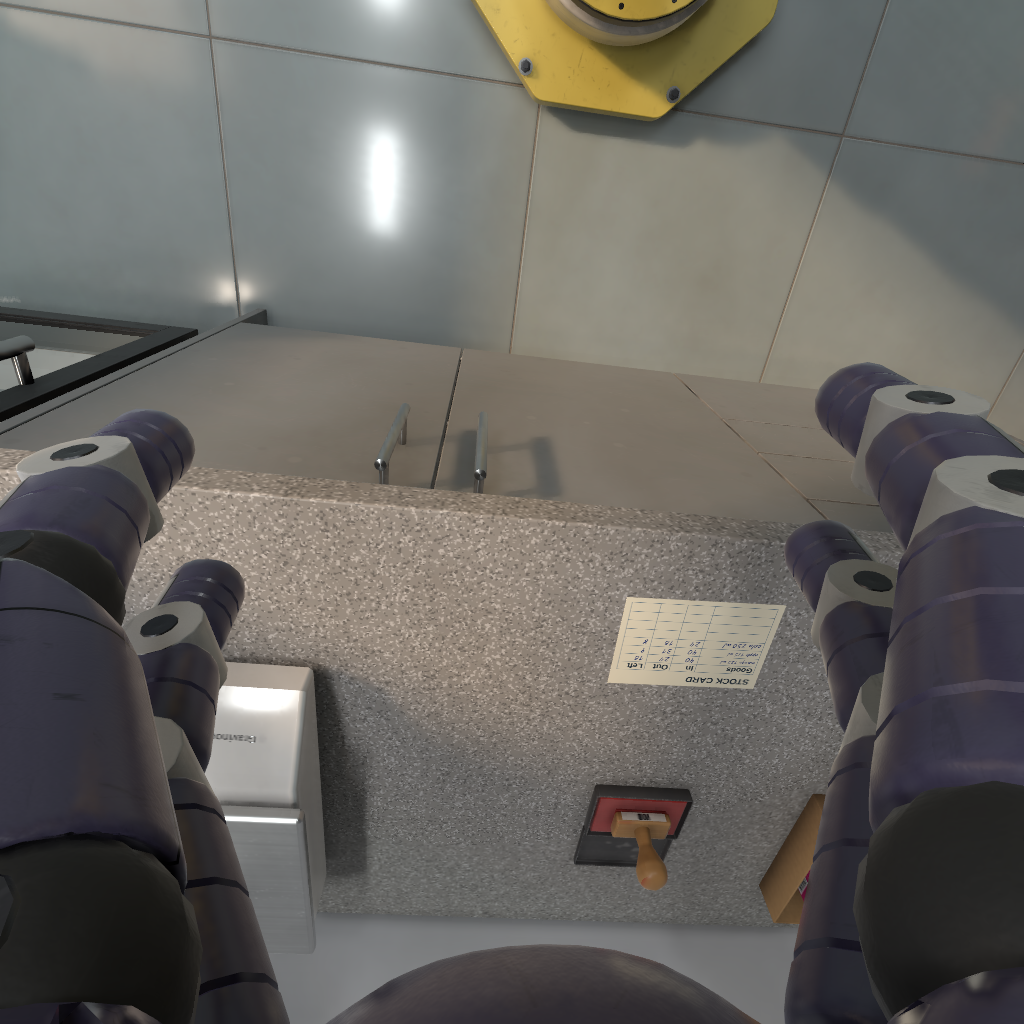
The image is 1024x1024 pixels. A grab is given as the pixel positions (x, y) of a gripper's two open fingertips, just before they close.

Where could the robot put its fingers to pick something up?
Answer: [[628, 856], [665, 857]]

